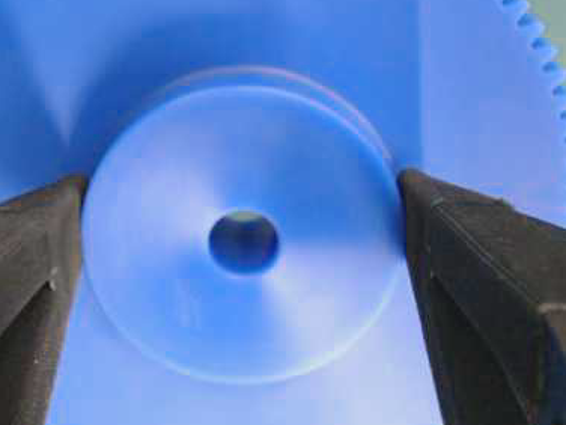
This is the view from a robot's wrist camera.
Could you tell me how far apart the small gear at (243, 175) and point (149, 279) really are? Report lengths in mm. 25 millimetres
Could you tell me how far apart point (15, 225) and point (444, 247) really are? Report lengths in mm. 61 millimetres
Could you tell me how far apart point (354, 293) and point (220, 157) really are? Report lengths in mm. 33 millimetres
Could you tell me how far apart point (151, 259) and point (226, 113) really are? Report lengths in mm. 29 millimetres
